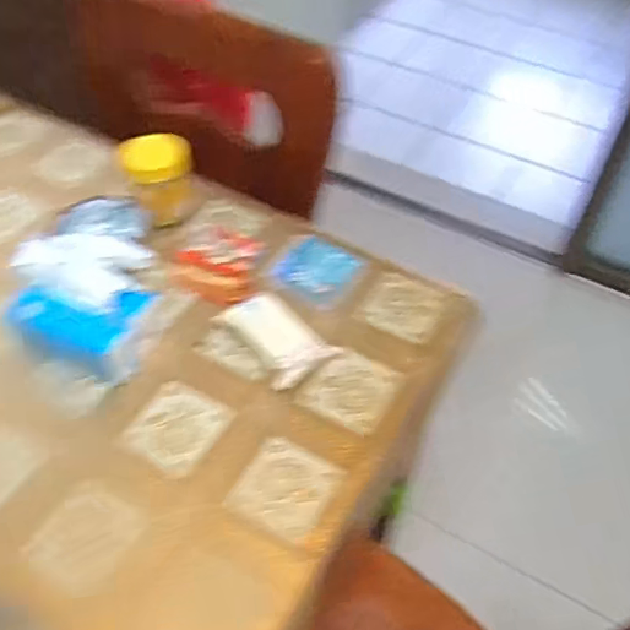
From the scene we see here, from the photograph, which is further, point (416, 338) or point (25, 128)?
point (25, 128)

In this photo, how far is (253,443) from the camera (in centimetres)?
63.1

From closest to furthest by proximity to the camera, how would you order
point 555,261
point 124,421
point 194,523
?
point 194,523
point 124,421
point 555,261

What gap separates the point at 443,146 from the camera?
91.52 inches

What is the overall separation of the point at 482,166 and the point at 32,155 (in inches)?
66.18

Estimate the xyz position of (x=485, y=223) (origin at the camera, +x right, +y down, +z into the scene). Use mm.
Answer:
(512, -273, 2047)

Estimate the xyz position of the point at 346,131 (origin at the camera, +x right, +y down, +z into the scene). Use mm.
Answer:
(109, -640, 2385)

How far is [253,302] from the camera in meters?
0.706

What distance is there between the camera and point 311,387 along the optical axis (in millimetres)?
669

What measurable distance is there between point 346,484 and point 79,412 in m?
0.261

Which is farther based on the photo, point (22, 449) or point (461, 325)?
point (461, 325)

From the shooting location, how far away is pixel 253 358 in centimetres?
68.8

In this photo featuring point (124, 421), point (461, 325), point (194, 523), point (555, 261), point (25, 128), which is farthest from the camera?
point (555, 261)

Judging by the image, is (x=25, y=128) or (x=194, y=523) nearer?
(x=194, y=523)

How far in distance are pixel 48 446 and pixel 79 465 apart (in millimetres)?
35

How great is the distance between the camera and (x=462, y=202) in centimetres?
206.0

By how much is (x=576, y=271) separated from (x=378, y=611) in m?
1.399

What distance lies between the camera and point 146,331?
2.315ft

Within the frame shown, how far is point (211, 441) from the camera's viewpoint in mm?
635

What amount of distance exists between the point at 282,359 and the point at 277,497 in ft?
0.447

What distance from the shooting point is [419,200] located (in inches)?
83.89

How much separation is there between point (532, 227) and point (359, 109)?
77.2cm

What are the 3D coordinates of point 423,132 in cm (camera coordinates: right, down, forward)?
(36.8, -61.7, 231.7)
